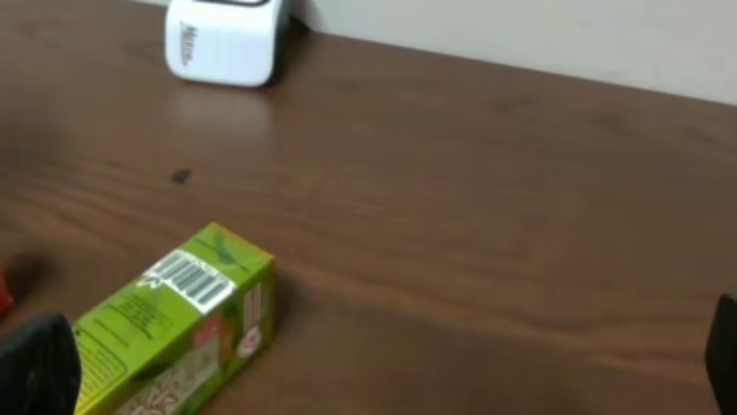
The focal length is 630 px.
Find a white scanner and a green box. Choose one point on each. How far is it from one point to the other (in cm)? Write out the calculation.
White scanner: at (228, 6), depth ≈ 48.1 cm
Green box: at (178, 332), depth ≈ 22.2 cm
Offset across the image ≈ 17.3 cm
Depth offset = 48.1 - 22.2 = 25.9 cm
Total distance = √(offset across the image² + depth offset²) = √(17.3² + 25.9²) = 31.1 cm
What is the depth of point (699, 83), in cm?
55.4
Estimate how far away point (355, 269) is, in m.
0.34
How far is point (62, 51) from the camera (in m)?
0.53
